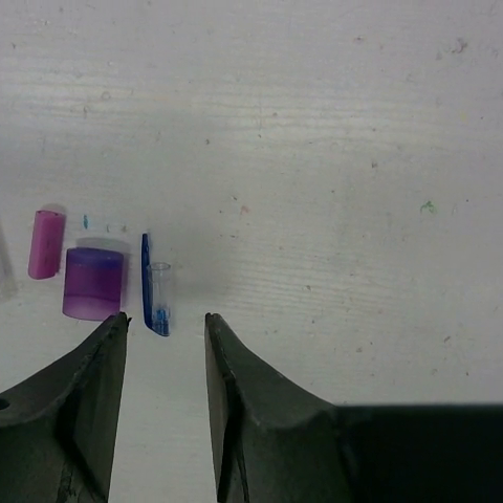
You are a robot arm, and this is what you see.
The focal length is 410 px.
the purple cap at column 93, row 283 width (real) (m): 0.025
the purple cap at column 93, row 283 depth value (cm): 18.4
